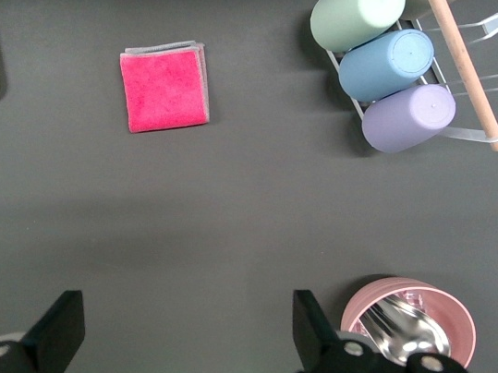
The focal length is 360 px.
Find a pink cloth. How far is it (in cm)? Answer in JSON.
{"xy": [166, 87], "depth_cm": 52.7}
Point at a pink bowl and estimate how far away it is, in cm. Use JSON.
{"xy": [458, 325], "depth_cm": 54.2}
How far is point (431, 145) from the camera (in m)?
0.559
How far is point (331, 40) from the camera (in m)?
0.448
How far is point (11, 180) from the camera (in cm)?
57.4
